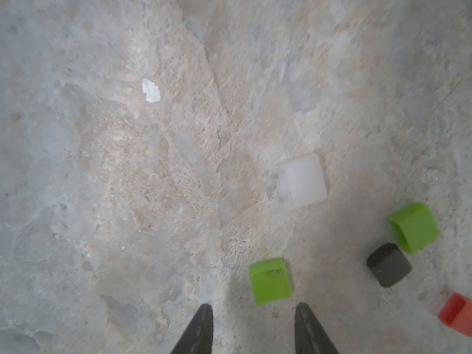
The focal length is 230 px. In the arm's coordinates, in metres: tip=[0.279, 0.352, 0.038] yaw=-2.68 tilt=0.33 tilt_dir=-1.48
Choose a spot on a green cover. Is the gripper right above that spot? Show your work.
Green cover: at (269, 281)
Going straight down, the gripper lands at: (250, 292)
Gap right in the image: about 0.008 m
Gap up in the image: about 0.005 m
Image right, in the arm's axes = (cos(yaw), sin(yaw)) = (cos(-2.68), sin(-2.68)) = (-0.895, -0.445)
Image up, in the arm's axes = (-sin(yaw), cos(yaw)) = (0.445, -0.895)
Move = gap right * image right + gap up * image up = 0.008 * (-0.895, -0.445) + 0.005 * (0.445, -0.895) = (-0.005, -0.008) m
Target = tip + move = (0.279, 0.352) + (-0.005, -0.008) = (0.274, 0.344) m
Distance to move = sqrt((-0.005)^2 + (-0.008)^2) = 0.009 m
Lined up (within 0.02 m)? 0.009 < 0.02, so yes
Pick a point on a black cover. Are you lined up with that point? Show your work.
Black cover: at (389, 265)
Going straight down, the gripper lands at: (250, 292)
Gap right in the image: about 0.069 m
Gap up in the image: about 0.010 m
Image right, in the arm's axes = (cos(yaw), sin(yaw)) = (cos(-2.68), sin(-2.68)) = (-0.895, -0.445)
Image up, in the arm's axes = (-sin(yaw), cos(yaw)) = (0.445, -0.895)
Move = gap right * image right + gap up * image up = 0.069 * (-0.895, -0.445) + 0.010 * (0.445, -0.895) = (-0.057, -0.040) m
Target = tip + move = (0.279, 0.352) + (-0.057, -0.040) = (0.222, 0.312) m
Distance to move = sqrt((-0.057)^2 + (-0.040)^2) = 0.070 m
Lined up (within 0.02 m)? 0.070 >= 0.02, so no
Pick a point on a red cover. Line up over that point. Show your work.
Red cover: at (463, 314)
Going straight down, the gripper lands at: (250, 292)
Gap right in the image: about 0.114 m
Gap up in the image: about -0.016 m
Image right, in the arm's axes = (cos(yaw), sin(yaw)) = (cos(-2.68), sin(-2.68)) = (-0.895, -0.445)
Image up, in the arm's axes = (-sin(yaw), cos(yaw)) = (0.445, -0.895)
Move = gap right * image right + gap up * image up = 0.114 * (-0.895, -0.445) + (-0.016) * (0.445, -0.895) = (-0.109, -0.036) m
Target = tip + move = (0.279, 0.352) + (-0.109, -0.036) = (0.170, 0.316) m
Distance to move = sqrt((-0.109)^2 + (-0.036)^2) = 0.115 m
Lined up before moving (within 0.02 m)? 0.115 >= 0.02, so no
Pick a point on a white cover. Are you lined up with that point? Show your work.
White cover: at (302, 182)
Going straight down, the gripper lands at: (250, 292)
Gap right in the image: about 0.023 m
Gap up in the image: about 0.050 m
Image right, in the arm's axes = (cos(yaw), sin(yaw)) = (cos(-2.68), sin(-2.68)) = (-0.895, -0.445)
Image up, in the arm's axes = (-sin(yaw), cos(yaw)) = (0.445, -0.895)
Move = gap right * image right + gap up * image up = 0.023 * (-0.895, -0.445) + 0.050 * (0.445, -0.895) = (0.002, -0.055) m
Target = tip + move = (0.279, 0.352) + (0.002, -0.055) = (0.281, 0.297) m
Distance to move = sqrt(0.002^2 + (-0.055)^2) = 0.055 m
Lined up (within 0.02 m)? 0.055 >= 0.02, so no
